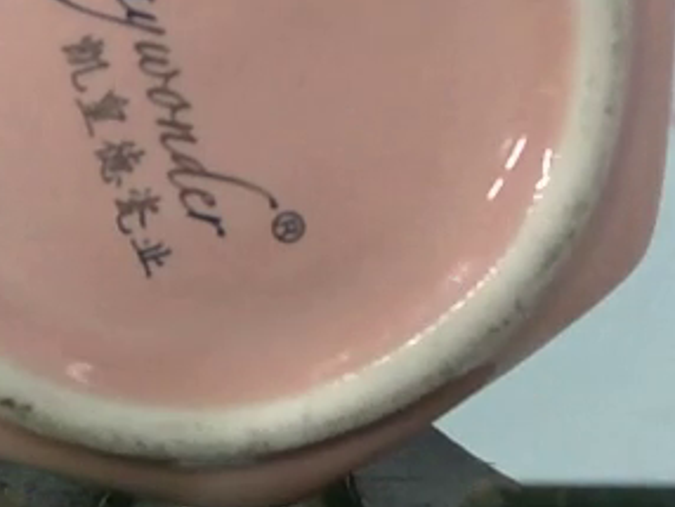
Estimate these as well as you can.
farther from camera (the point at 522,446 vs the point at 588,31): The point at 522,446
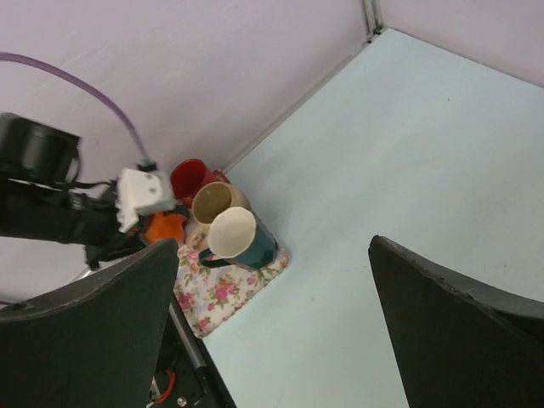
farther from camera (the point at 519,241 vs the point at 161,64): The point at 161,64
